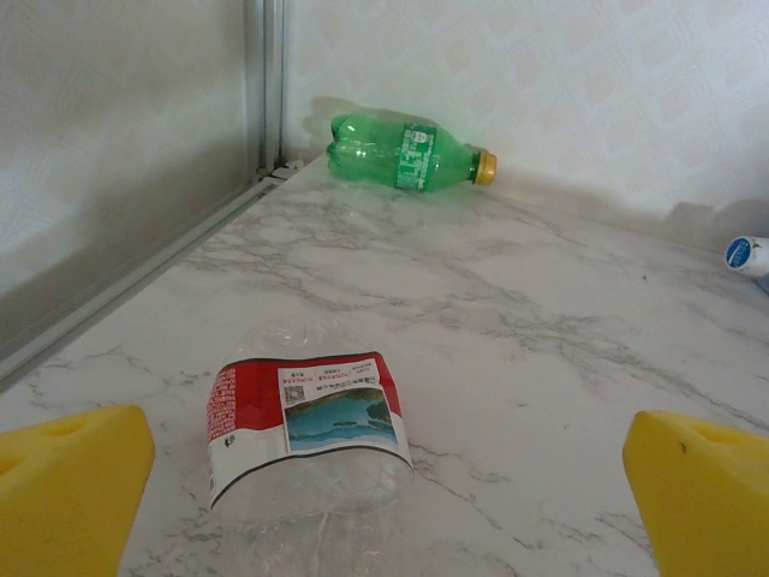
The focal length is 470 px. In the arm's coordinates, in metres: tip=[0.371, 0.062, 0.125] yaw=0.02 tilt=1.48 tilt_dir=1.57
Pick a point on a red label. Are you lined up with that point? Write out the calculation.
Red label: pixel (306, 421)
Going straight down, the gripper lands: below the image
Error right in the image: about -0.023 m
Error up in the image: about 0.067 m
Image right, in the arm's axes = (cos(yaw), sin(yaw)) = (cos(0.02), sin(0.02)) = (1.000, 0.020)
Image up, in the arm's axes = (-sin(yaw), cos(yaw)) = (-0.020, 1.000)
Move = error right * image right + error up * image up = -0.023 * (1.000, 0.020) + 0.067 * (-0.020, 1.000) = (-0.024, 0.067) m
Goal = tip + move = (0.371, 0.062) + (-0.024, 0.067) = (0.347, 0.129) m
Length of the move = sqrt((-0.024)^2 + 0.067^2) = 0.071 m
Lined up (within 0.02 m)? 0.071 >= 0.02, so no
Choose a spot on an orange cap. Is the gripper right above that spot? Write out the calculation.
Orange cap: pixel (486, 168)
Going straight down, the gripper lands: below the image
Error right in the image: about 0.105 m
Error up in the image: about 0.374 m
Image right, in the arm's axes = (cos(yaw), sin(yaw)) = (cos(0.02), sin(0.02)) = (1.000, 0.020)
Image up, in the arm's axes = (-sin(yaw), cos(yaw)) = (-0.020, 1.000)
Move = error right * image right + error up * image up = 0.105 * (1.000, 0.020) + 0.374 * (-0.020, 1.000) = (0.098, 0.376) m
Goal = tip + move = (0.371, 0.062) + (0.098, 0.376) = (0.469, 0.438) m
Length of the move = sqrt(0.098^2 + 0.376^2) = 0.389 m
Lined up (within 0.02 m)? 0.389 >= 0.02, so no
